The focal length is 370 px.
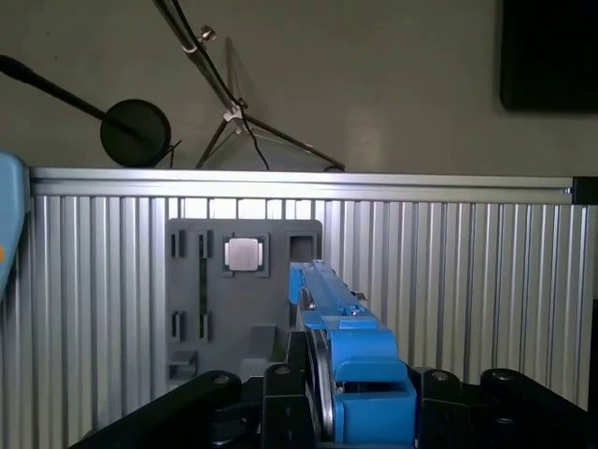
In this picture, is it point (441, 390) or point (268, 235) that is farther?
point (268, 235)

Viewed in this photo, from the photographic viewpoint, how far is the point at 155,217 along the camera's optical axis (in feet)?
1.606

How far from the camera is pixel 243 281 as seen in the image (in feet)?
1.583

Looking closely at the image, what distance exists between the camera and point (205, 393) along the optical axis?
104 millimetres

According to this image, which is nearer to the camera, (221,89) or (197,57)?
(197,57)

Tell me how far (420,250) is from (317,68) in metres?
0.966

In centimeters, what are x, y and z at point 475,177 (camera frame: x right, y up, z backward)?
(23.8, 7.1, -49.8)

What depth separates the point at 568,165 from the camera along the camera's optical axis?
1.291 m

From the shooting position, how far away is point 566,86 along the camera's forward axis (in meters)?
1.253

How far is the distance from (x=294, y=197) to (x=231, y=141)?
811mm

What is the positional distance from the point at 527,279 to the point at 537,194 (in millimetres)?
118

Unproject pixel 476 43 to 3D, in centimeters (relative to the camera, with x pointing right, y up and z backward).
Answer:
(63.2, 66.0, -129.7)

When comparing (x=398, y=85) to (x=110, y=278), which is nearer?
(x=110, y=278)

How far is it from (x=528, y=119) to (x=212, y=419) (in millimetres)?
1523

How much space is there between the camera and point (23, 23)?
1.220 metres

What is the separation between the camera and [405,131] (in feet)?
4.213

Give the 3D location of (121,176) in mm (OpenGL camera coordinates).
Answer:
(-230, 69, -477)

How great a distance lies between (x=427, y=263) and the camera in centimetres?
50.5

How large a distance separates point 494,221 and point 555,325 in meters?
0.172

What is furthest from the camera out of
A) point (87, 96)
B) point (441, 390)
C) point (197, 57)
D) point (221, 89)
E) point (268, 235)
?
point (87, 96)

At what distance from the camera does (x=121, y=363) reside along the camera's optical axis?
48.7 cm

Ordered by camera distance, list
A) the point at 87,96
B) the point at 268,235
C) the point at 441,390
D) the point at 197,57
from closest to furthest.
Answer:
1. the point at 441,390
2. the point at 268,235
3. the point at 197,57
4. the point at 87,96

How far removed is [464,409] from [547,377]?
0.548 m
